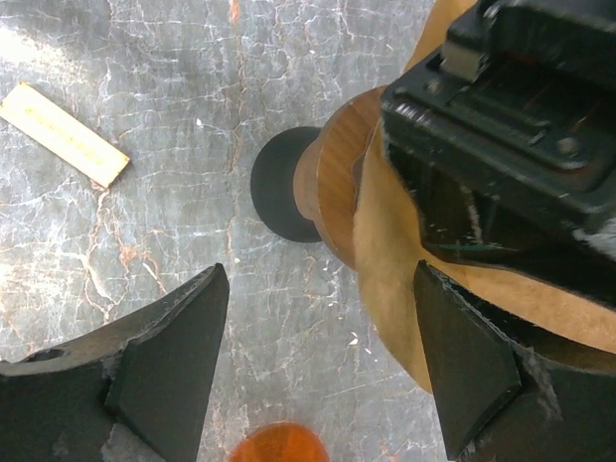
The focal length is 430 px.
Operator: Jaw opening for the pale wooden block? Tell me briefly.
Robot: Close to 0.024 m.
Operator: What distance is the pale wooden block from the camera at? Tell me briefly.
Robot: Roughly 0.259 m.
